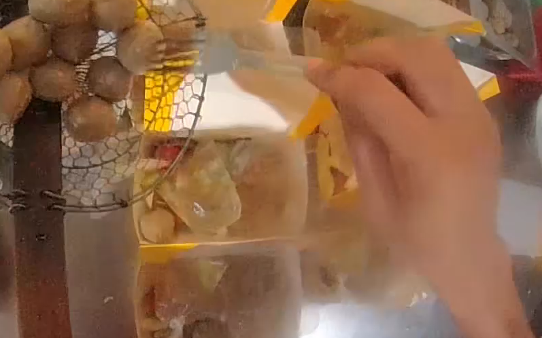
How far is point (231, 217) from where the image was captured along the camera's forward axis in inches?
17.56

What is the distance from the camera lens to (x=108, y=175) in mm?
280

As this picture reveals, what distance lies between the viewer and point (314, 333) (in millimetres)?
497

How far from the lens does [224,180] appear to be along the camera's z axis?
0.45 m

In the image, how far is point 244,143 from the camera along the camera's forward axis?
459mm
